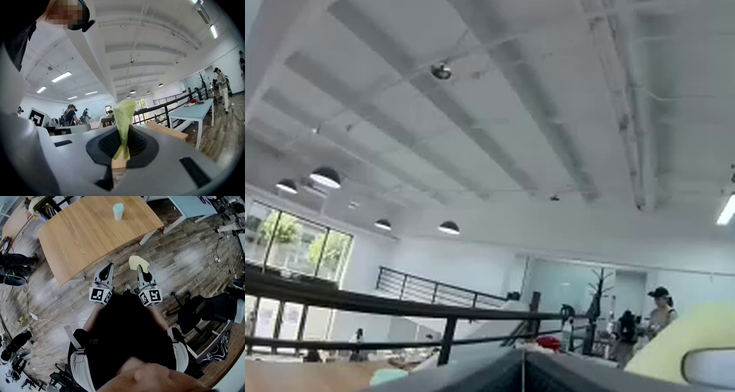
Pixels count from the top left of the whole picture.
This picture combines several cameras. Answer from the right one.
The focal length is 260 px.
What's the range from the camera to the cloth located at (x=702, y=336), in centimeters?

I'd say 13.1 cm.

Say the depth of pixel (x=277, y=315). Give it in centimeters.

Around 585.5 cm.

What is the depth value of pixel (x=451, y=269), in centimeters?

It's about 678.7 cm away.

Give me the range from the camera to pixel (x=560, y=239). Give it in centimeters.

Maybe 569.8 cm.

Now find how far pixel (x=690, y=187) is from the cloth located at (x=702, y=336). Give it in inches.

Approximately 199.8 in.

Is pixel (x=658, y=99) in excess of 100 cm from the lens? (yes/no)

yes

